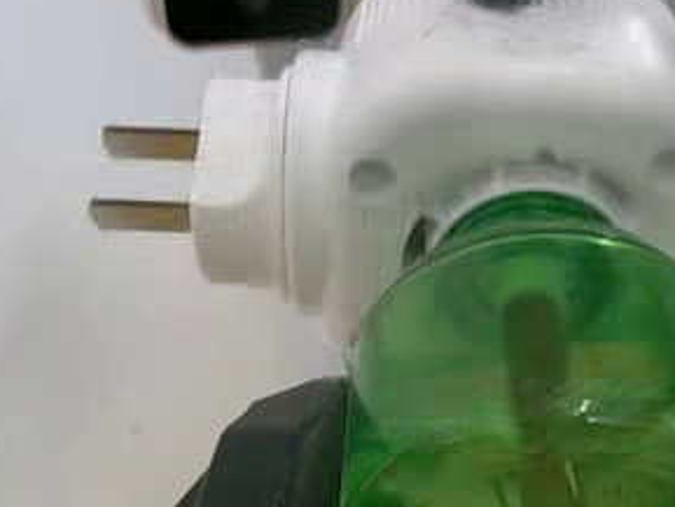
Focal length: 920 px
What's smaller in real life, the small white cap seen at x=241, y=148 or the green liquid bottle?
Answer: the small white cap
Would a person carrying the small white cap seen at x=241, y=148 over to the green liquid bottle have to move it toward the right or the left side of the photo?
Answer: right
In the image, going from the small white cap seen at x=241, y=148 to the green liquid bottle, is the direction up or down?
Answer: down
